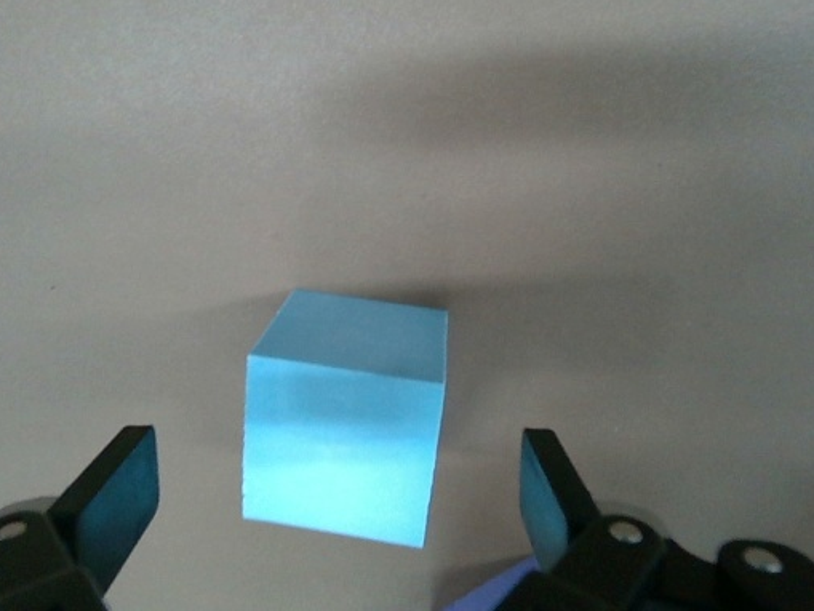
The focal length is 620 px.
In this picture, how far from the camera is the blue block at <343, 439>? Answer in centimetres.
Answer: 18.4 cm
